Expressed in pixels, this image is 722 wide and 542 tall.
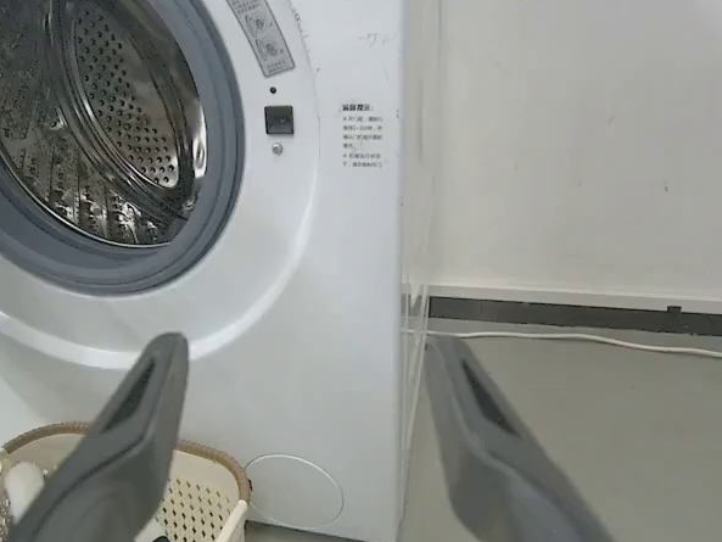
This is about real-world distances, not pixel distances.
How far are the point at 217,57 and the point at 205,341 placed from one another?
255 millimetres

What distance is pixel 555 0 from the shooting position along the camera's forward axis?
0.865 metres

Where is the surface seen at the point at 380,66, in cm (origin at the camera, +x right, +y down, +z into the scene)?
(1.2, -13.8, 41.7)

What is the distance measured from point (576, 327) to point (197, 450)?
0.721 metres

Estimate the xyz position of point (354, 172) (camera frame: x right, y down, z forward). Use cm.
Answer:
(-0.6, -7.3, 45.1)

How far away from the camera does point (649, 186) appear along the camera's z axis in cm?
95.1

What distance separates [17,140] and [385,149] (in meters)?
0.468

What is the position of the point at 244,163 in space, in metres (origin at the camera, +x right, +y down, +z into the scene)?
(-0.096, -0.088, 0.487)

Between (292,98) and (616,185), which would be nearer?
(292,98)

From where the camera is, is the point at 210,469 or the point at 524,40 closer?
the point at 210,469

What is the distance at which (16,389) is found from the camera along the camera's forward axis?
0.630 meters

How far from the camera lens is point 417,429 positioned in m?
0.828

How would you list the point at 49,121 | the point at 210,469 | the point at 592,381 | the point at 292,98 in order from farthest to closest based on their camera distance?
1. the point at 592,381
2. the point at 49,121
3. the point at 210,469
4. the point at 292,98

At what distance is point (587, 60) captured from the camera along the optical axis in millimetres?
891

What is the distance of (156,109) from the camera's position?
2.768ft

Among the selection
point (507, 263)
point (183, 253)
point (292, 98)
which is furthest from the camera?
point (507, 263)

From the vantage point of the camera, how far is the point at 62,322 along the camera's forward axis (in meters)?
0.590

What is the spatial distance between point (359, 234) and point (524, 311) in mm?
670

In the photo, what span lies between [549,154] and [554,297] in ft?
0.789

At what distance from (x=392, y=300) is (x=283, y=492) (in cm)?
27.0

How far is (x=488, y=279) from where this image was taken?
3.459ft

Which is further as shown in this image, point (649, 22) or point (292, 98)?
point (649, 22)

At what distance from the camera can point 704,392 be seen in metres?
0.913
